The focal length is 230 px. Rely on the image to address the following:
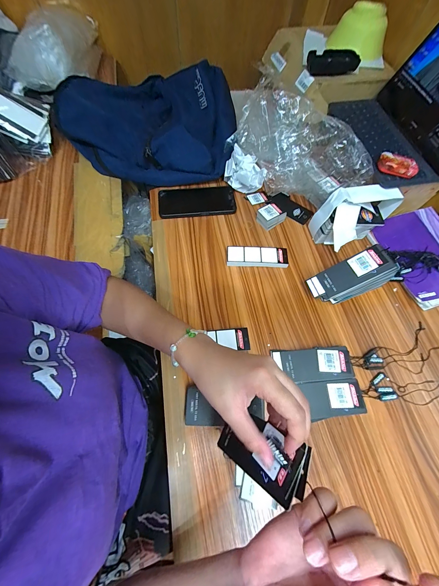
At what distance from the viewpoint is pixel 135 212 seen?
1.708ft

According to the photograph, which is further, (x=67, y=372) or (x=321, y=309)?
(x=321, y=309)

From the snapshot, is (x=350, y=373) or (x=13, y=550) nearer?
(x=13, y=550)

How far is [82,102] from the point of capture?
0.57m

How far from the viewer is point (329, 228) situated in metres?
0.46

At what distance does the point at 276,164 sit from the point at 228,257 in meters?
0.19

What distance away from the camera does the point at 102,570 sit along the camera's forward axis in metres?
0.32

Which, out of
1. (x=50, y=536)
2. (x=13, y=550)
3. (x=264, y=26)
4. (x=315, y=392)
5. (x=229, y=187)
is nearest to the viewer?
(x=13, y=550)

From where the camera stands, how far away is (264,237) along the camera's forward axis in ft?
1.66

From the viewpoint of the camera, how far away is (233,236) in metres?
0.50

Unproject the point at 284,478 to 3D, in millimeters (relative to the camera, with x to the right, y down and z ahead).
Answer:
(54, 154, 192)

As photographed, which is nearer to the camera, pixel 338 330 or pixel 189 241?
pixel 338 330

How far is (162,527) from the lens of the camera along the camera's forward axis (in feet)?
1.11

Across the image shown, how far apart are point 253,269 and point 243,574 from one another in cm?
39.4

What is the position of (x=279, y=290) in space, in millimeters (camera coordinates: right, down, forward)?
(116, -6, 447)

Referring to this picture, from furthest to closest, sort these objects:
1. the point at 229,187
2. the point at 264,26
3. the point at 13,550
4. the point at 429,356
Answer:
1. the point at 264,26
2. the point at 229,187
3. the point at 429,356
4. the point at 13,550

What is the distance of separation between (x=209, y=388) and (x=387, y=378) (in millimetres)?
332

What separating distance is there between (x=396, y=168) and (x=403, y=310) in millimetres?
261

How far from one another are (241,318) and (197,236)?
0.662ft

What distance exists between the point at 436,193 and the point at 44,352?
2.336ft

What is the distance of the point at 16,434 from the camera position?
0.18m

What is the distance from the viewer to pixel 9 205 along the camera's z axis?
0.51 m

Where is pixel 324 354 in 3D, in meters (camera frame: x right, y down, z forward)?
(0.171, 0.101, 0.376)
